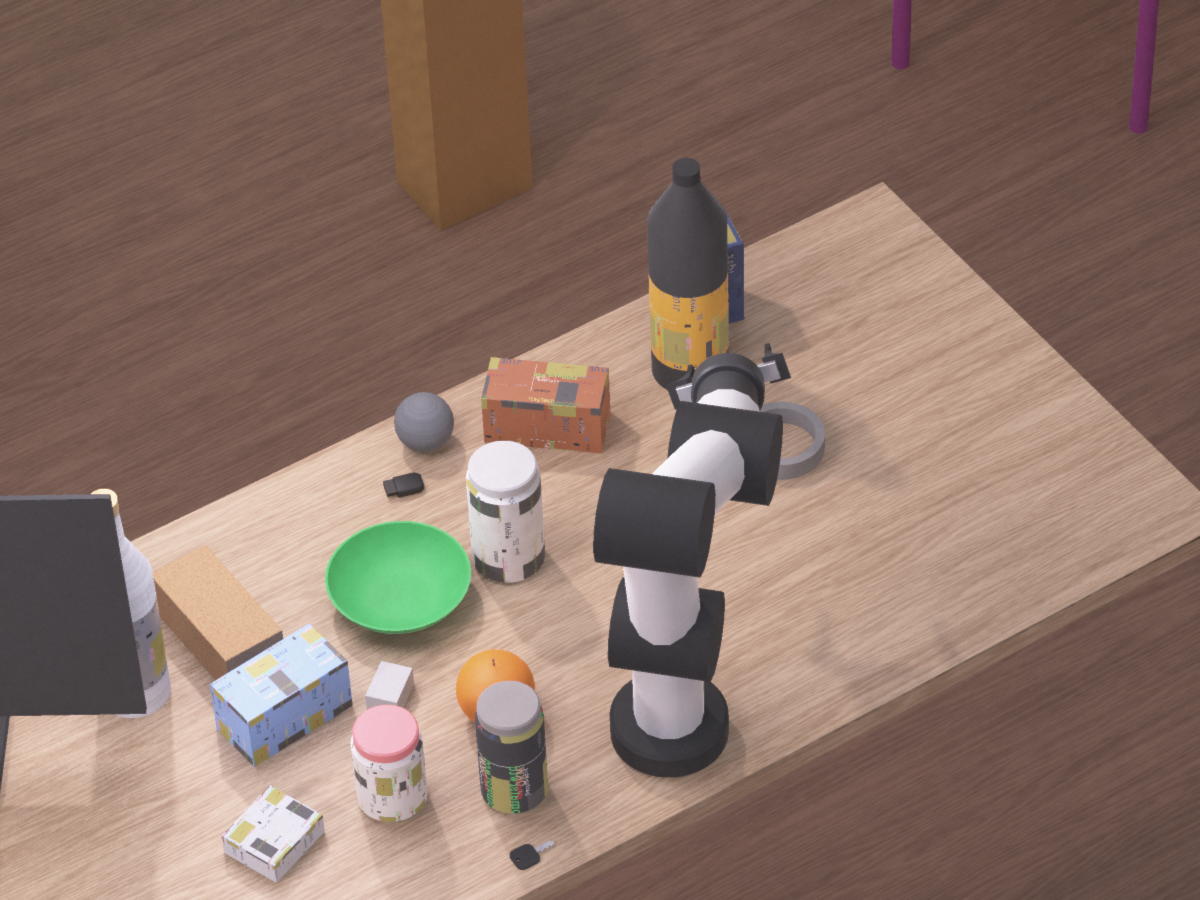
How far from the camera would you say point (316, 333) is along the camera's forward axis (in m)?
6.033

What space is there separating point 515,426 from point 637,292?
4.653ft

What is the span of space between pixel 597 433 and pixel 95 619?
0.684m

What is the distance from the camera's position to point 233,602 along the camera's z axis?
447.0cm

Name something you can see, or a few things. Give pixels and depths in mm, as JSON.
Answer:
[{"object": "block", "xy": [390, 685], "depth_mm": 4431}, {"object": "jar", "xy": [511, 747], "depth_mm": 4258}]

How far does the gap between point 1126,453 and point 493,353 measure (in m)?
1.528

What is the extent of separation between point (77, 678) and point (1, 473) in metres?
1.594

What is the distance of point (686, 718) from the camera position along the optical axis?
14.251ft

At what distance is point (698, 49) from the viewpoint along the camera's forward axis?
252.95 inches

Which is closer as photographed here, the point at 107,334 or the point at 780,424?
the point at 780,424

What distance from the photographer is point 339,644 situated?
14.788 feet

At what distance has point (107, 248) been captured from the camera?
616.5 cm

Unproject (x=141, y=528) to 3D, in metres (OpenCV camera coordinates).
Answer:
(-0.631, 0.108, 5.786)

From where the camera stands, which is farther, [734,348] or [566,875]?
[734,348]

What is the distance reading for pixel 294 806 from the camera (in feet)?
14.179

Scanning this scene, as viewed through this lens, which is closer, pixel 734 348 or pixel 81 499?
pixel 81 499

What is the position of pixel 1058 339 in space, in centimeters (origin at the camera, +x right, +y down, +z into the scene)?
(65.2, -15.7, 598.1)

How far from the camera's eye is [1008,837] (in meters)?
5.378
